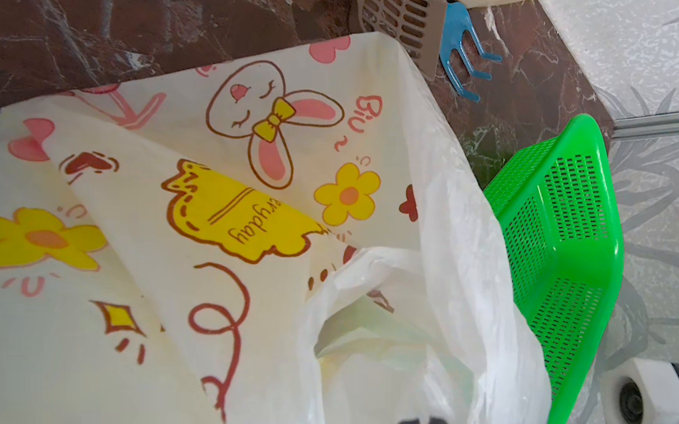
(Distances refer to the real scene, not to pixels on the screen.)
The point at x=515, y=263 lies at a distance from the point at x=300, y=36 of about 15 inches.
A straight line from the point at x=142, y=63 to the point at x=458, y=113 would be 12 inches long.
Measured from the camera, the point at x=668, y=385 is 6 inches away.
